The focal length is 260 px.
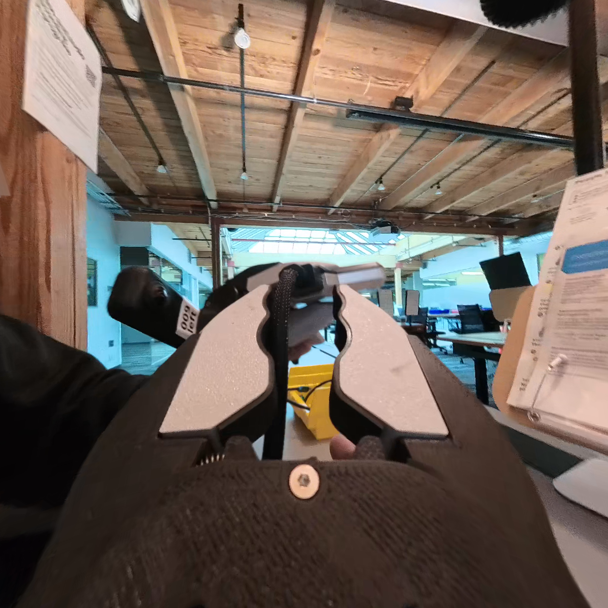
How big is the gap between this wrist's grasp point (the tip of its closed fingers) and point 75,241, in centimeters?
93.3

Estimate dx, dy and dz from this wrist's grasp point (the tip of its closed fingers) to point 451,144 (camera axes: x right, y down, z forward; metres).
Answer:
(2.207, -2.385, 3.684)

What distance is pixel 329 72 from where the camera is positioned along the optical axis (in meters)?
2.643

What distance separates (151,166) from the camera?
4225 millimetres

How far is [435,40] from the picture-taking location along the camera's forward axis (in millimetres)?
2352

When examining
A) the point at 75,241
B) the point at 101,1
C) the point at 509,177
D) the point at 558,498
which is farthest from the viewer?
the point at 509,177

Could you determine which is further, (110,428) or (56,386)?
(56,386)

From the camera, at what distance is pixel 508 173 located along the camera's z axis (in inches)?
168.86

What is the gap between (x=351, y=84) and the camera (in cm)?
278.5

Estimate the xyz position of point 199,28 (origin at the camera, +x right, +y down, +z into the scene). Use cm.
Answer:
(-91.6, -240.4, 222.5)

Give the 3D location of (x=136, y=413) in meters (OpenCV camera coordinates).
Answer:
(-0.044, 0.028, 0.066)

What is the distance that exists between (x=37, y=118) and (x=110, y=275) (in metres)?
5.027

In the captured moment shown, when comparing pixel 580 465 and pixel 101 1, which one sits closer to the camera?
pixel 580 465

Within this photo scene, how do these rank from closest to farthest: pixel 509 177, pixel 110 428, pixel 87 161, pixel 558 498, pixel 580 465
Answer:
pixel 110 428, pixel 558 498, pixel 580 465, pixel 87 161, pixel 509 177

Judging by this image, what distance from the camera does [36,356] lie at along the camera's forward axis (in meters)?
0.293

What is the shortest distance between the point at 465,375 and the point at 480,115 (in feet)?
11.472

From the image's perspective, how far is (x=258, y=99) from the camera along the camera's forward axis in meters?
2.970

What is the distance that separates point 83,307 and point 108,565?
39.13 inches

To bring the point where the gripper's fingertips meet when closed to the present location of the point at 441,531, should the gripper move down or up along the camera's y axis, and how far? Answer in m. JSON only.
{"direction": "down", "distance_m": 0.047}

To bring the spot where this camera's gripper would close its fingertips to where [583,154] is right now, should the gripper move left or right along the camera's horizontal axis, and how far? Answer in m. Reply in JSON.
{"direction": "right", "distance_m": 0.690}

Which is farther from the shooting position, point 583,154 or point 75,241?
point 75,241

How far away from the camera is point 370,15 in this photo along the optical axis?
214.7 centimetres

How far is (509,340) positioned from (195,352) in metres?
0.506

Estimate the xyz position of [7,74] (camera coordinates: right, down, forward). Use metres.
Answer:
(-0.744, -0.575, 0.640)

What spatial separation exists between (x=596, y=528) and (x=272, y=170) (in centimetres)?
491.9

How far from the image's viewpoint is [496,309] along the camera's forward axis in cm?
184.5

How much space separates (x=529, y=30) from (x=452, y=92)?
2033 millimetres
